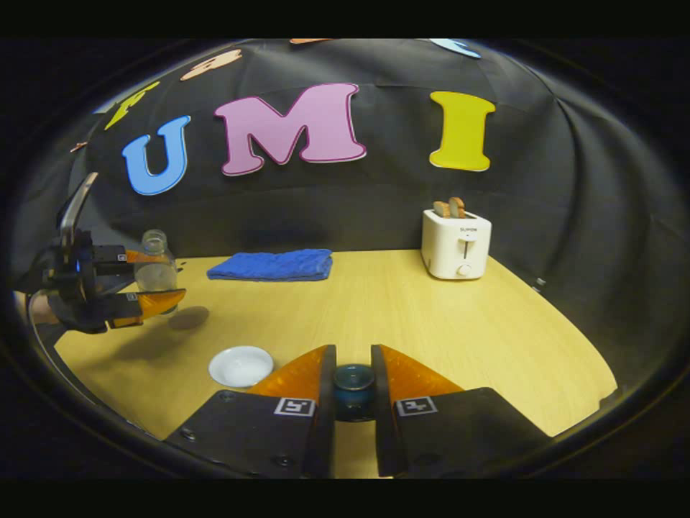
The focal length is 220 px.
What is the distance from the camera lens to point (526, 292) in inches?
13.57

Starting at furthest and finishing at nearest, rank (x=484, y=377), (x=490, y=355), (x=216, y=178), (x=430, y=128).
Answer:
(x=216, y=178) → (x=430, y=128) → (x=490, y=355) → (x=484, y=377)

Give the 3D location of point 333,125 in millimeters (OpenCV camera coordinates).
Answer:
(-27, -331, 380)

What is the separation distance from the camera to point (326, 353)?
125 mm

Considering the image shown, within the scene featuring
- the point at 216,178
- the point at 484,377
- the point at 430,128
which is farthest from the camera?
the point at 216,178

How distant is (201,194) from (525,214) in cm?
95.8

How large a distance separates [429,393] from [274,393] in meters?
0.07

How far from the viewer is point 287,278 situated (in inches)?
19.20

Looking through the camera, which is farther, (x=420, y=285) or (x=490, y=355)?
(x=420, y=285)

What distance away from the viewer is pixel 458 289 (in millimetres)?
393

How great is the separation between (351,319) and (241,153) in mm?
491

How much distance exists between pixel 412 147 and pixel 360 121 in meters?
0.13

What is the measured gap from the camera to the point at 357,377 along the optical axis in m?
0.10

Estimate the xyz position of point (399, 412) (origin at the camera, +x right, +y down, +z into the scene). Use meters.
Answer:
(0.020, 0.062, 0.057)

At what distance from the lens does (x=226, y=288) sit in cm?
47.3

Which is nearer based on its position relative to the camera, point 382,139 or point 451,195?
point 382,139

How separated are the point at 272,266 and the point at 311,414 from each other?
50.0 centimetres

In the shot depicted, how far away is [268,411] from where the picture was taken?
5.6 centimetres

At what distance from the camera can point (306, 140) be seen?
1.326 ft

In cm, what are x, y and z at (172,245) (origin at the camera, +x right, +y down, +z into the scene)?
(-63.8, -7.5, 59.4)

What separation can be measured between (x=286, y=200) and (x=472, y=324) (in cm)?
50.4

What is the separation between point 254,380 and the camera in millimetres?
200

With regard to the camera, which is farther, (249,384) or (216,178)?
(216,178)
